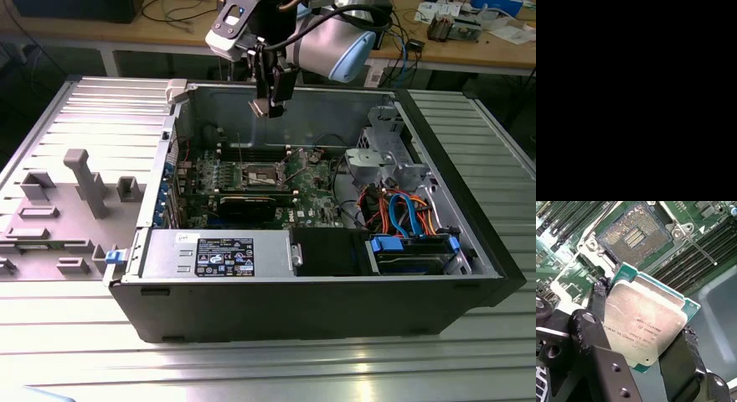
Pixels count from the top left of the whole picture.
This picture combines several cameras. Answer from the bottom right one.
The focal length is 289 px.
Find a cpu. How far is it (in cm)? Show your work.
Pixel: (646, 328)
Endpoints: (605, 300), (673, 340)
Apparent size = √((673 − 605)² + (340 − 300)²) = 79 px
Actual size ≈ 4.1 cm
Distance = focal length × actual size / apparent size = 289 × 4.1 / 79 = 15.0 cm
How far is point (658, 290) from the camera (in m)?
0.146
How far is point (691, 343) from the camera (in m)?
0.143
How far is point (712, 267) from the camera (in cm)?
30.4
